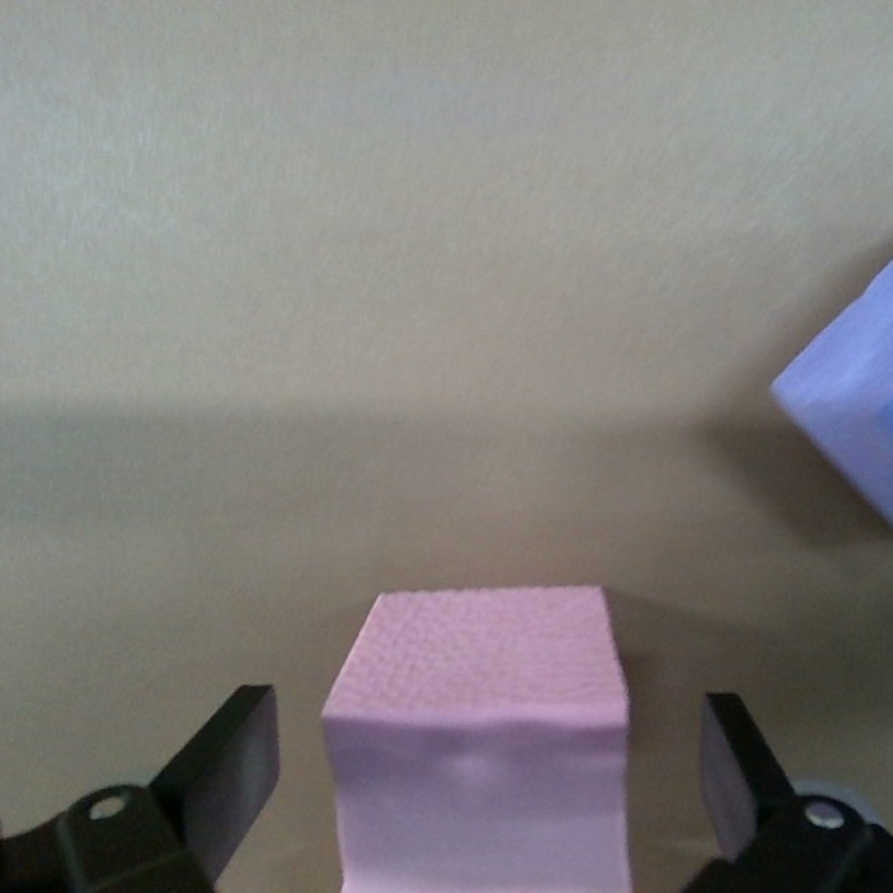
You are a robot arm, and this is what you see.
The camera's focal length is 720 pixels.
Operator: How far is the pink block at (484, 735) from the end of the gripper fingers? Roughly is fine. Write "not visible" for anything that's not in the picture.
Robot: It measures 32 millimeters.
